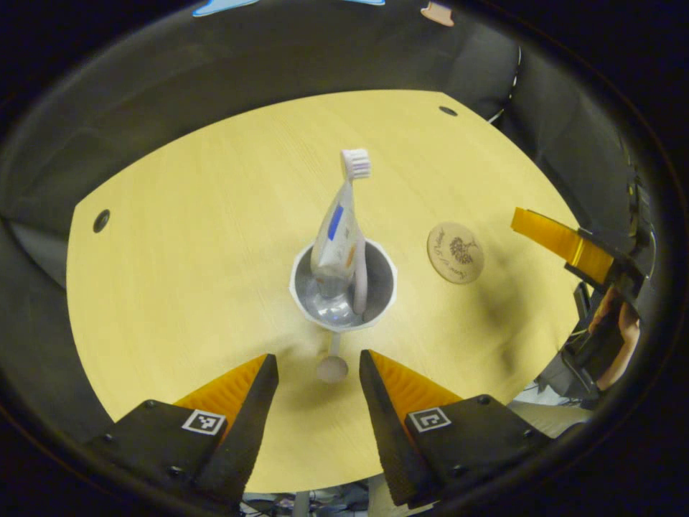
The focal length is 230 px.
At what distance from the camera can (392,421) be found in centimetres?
7.1

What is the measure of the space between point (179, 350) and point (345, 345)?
0.213 m

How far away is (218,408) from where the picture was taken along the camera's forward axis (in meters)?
0.070

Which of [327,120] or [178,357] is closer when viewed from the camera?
[178,357]

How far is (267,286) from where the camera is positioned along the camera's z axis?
0.260 meters

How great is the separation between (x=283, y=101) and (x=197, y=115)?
0.681ft

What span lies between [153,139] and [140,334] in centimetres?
46.2

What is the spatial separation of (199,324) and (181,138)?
48.2 centimetres

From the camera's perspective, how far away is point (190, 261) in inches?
10.17

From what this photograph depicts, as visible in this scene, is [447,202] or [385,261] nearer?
[385,261]

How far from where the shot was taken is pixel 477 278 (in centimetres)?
29.6

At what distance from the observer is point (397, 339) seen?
25.3 cm

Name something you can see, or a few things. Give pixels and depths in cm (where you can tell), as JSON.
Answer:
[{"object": "yellow desktop", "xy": [180, 302], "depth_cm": 23.5}, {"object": "white cup", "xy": [344, 287]}, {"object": "round coaster", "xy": [455, 252], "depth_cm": 30.3}]

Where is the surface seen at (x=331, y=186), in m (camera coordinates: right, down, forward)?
(-0.017, -0.124, 0.330)

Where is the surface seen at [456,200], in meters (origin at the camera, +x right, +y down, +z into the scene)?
(0.197, -0.112, 0.349)

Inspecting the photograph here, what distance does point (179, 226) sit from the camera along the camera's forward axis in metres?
0.276

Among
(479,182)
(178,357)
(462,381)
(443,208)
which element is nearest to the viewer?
(178,357)

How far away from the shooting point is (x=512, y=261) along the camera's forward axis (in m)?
0.318
